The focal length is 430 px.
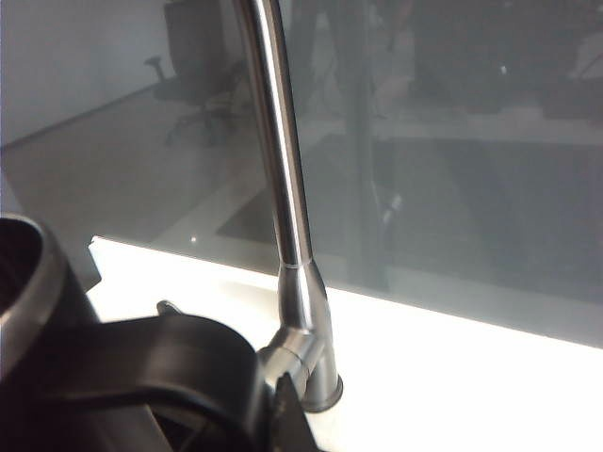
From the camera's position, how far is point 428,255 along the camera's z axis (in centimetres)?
34.8

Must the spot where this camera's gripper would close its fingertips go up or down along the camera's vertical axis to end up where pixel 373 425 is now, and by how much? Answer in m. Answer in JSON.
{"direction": "down", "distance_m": 0.124}

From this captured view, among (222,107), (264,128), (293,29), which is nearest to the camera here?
(264,128)

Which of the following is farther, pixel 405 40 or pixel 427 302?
pixel 427 302

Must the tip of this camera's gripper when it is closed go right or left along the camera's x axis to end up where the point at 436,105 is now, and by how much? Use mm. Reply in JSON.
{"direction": "right", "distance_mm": 96}

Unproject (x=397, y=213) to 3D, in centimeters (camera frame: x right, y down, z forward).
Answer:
(7.2, -0.9, 34.2)

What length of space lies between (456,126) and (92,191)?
0.413 m

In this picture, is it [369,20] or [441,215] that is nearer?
[369,20]

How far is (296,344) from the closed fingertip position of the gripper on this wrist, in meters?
0.222

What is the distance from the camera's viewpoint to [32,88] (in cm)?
46.3

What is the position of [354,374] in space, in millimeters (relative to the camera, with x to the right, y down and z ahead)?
(43, 136, 390)

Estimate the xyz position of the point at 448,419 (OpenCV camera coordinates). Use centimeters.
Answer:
(11.3, 15.5, 34.2)

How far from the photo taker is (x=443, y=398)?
358 millimetres

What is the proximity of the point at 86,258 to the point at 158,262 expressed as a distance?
0.151 m

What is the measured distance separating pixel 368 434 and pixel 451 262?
0.151m

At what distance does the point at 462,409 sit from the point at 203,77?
34.5 centimetres

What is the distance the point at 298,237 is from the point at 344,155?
81mm

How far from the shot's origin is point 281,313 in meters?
0.331

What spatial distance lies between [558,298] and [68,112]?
1.613 feet

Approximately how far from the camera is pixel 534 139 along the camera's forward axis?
0.896ft

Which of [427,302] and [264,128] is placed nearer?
[264,128]

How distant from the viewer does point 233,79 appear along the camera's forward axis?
350mm

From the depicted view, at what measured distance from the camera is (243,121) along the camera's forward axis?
36.3 centimetres

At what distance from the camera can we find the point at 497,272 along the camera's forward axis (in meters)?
0.329

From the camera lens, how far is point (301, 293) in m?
0.315

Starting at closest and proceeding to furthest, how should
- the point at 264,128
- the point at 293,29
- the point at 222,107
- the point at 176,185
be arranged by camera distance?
the point at 264,128 → the point at 293,29 → the point at 222,107 → the point at 176,185

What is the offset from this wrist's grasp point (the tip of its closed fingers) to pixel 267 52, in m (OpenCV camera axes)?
(-0.014, -0.137, 0.152)
